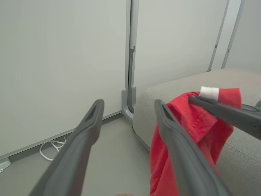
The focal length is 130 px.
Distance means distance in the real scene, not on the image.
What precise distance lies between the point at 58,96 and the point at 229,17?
159.9 centimetres

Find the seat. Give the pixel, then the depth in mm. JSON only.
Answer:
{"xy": [245, 81], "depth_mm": 676}

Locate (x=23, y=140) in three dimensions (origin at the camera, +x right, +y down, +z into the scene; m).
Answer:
(-0.507, 0.202, 0.626)

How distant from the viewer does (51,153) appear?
70.6 cm

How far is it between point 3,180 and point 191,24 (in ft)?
4.778

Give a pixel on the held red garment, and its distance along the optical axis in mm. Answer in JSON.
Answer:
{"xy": [199, 124], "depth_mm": 147}

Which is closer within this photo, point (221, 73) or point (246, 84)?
point (246, 84)

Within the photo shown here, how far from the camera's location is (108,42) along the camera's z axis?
2.241 feet

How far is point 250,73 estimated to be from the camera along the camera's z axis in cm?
84.7

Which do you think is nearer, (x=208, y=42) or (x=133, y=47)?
(x=133, y=47)

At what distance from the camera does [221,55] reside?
1369 mm

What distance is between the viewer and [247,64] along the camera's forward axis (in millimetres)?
1189

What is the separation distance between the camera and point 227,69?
3.220 ft

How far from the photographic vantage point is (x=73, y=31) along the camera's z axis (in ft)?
1.865

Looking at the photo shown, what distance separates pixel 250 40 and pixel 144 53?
105.2cm

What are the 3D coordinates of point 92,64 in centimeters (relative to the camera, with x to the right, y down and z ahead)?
(-19.7, -17.2, 68.1)

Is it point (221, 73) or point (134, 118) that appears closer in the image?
point (134, 118)

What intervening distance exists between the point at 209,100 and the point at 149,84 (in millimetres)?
875

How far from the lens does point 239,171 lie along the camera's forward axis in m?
0.316
